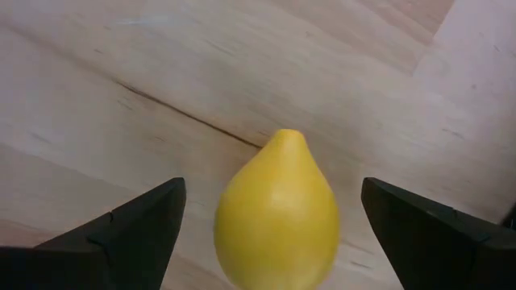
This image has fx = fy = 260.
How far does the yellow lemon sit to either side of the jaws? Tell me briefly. 4 millimetres left or so.
